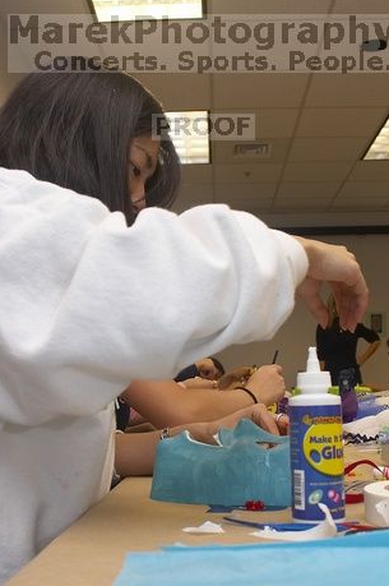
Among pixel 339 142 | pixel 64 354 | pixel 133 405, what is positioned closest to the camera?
pixel 64 354

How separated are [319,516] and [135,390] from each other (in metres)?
0.74

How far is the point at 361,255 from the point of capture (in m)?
6.88

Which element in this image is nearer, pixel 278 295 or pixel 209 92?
pixel 278 295

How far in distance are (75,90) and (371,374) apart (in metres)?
6.38

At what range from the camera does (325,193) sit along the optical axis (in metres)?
6.11

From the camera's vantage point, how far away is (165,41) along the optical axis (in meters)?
3.42

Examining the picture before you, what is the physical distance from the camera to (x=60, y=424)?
69 cm

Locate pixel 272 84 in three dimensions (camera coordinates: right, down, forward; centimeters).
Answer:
(43, -115, 389)

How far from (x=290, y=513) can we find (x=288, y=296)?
0.26 metres

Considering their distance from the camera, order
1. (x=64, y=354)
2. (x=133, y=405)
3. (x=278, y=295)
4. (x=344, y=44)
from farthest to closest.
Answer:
(x=344, y=44) → (x=133, y=405) → (x=278, y=295) → (x=64, y=354)

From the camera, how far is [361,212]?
679cm

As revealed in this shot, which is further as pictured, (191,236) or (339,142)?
(339,142)

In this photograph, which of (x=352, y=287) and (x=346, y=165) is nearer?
(x=352, y=287)

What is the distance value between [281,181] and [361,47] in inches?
86.7

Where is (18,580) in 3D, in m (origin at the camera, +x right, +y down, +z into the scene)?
(-0.12, 0.20, 0.46)

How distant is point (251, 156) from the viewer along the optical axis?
509cm

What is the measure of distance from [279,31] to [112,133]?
8.85ft

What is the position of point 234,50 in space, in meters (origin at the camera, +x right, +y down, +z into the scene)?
(0.20, -1.20, 3.51)

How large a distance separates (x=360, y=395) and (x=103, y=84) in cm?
158

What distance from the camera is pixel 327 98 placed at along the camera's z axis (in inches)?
161

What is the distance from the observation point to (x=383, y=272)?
691 centimetres

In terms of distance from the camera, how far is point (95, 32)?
3.33m
